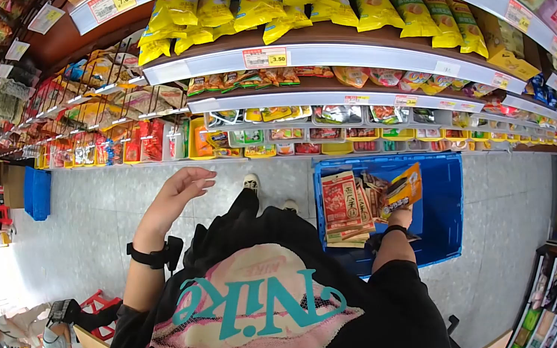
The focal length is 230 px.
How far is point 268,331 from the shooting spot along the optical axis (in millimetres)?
215

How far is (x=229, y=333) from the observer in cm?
20.5

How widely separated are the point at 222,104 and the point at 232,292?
438 millimetres

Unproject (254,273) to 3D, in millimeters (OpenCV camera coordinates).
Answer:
(-34, 142, 301)

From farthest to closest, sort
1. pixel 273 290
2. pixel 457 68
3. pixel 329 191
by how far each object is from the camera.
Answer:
pixel 329 191, pixel 457 68, pixel 273 290

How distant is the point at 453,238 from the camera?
68.6cm

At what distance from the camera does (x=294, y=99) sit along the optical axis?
525mm

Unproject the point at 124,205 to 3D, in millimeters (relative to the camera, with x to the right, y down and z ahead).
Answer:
(-1237, 261, 1523)

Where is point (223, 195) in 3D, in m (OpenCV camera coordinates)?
(-0.361, 0.139, 1.461)

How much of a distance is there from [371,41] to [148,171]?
164.7cm

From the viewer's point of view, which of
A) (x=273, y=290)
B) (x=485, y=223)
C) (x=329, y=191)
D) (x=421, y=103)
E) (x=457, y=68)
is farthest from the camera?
(x=485, y=223)

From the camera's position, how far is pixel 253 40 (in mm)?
317

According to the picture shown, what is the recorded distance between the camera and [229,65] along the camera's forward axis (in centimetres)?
34.7

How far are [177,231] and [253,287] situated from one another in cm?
136.4

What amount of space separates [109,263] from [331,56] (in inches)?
88.16

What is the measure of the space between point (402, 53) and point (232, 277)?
1.484ft

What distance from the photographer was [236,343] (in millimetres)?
194

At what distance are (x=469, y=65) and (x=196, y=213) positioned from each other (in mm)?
1571

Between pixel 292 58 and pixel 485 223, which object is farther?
pixel 485 223

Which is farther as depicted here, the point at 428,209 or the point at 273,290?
the point at 428,209

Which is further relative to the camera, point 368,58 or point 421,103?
point 421,103

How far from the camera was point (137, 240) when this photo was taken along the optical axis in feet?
1.086

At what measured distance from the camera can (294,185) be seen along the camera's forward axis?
4.678 ft
